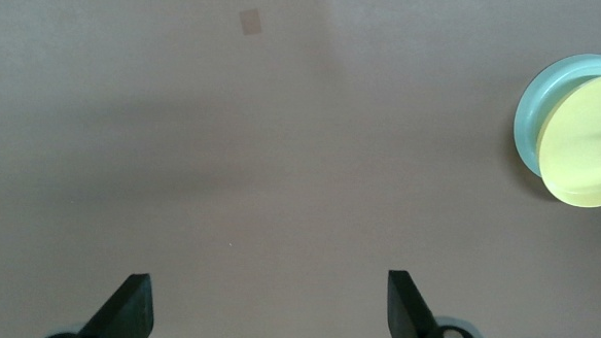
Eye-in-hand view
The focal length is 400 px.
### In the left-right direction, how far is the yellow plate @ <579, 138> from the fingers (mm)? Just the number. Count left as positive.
-336

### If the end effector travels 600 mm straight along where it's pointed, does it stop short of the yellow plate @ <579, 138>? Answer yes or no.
No

